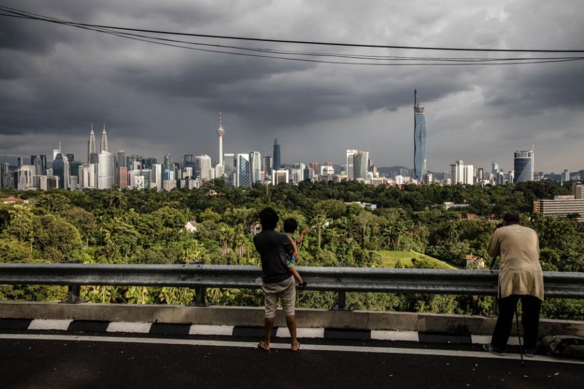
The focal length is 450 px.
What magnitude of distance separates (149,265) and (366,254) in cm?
4188

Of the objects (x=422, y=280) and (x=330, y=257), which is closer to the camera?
(x=422, y=280)

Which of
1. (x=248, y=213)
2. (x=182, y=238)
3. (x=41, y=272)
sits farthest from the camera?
(x=248, y=213)

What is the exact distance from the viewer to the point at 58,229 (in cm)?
4250

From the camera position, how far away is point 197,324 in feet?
18.9

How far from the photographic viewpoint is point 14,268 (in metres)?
6.02

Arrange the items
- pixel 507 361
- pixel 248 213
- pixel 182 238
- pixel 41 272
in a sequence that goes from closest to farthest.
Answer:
pixel 507 361 < pixel 41 272 < pixel 182 238 < pixel 248 213

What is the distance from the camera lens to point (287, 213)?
236 feet

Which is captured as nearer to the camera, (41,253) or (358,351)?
(358,351)

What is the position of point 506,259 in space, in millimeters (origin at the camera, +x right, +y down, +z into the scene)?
(2389, 719, 5008)

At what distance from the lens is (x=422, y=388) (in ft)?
13.5

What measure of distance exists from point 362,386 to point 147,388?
1962mm

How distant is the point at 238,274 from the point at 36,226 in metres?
43.3

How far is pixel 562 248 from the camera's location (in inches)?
1967

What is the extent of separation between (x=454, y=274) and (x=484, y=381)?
144 cm

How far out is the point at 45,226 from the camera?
43062 mm

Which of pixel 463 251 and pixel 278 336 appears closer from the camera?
pixel 278 336

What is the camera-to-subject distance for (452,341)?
5328 mm

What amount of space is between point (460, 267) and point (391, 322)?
2097 inches

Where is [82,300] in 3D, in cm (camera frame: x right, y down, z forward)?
(-290, 147, 623)

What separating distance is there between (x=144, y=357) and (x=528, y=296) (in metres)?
4.21

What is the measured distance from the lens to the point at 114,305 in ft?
19.5

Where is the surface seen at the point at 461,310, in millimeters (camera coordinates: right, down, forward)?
(10794, 7389, 28547)
